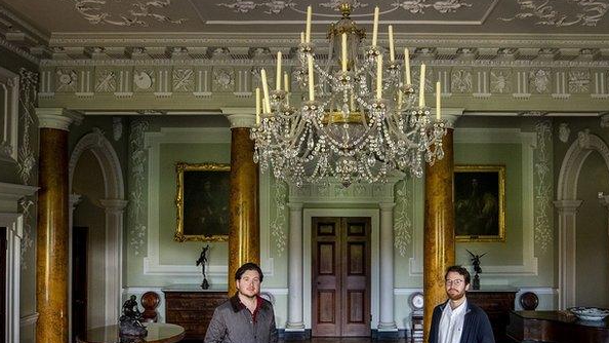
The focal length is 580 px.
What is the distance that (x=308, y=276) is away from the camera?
32.2 ft

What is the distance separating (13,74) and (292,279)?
5.19m

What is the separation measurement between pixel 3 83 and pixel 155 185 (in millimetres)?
3798

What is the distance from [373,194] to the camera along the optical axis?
9802mm

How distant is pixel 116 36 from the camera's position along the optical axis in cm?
673

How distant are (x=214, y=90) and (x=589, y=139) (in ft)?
17.9

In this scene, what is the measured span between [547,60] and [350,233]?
4514 millimetres

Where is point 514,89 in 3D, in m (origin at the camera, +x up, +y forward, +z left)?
(0.97, 6.80, -2.52)

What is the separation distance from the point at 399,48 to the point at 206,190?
468cm

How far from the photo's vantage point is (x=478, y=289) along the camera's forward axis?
9289 millimetres

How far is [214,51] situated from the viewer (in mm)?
6858

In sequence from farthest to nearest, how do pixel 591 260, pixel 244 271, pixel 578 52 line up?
1. pixel 591 260
2. pixel 578 52
3. pixel 244 271

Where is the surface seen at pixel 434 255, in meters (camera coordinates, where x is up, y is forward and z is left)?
(-1.00, 6.72, -1.55)

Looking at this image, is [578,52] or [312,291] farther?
[312,291]

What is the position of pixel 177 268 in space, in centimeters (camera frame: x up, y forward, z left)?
(-166, 990, 215)

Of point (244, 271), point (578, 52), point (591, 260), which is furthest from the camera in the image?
point (591, 260)

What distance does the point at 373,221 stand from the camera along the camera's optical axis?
32.4ft

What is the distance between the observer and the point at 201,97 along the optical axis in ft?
23.1

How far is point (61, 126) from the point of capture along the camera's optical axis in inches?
285

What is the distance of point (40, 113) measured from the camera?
7.13 m

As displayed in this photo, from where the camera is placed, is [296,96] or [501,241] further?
[501,241]

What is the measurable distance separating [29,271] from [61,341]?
0.92 m

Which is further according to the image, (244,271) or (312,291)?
(312,291)
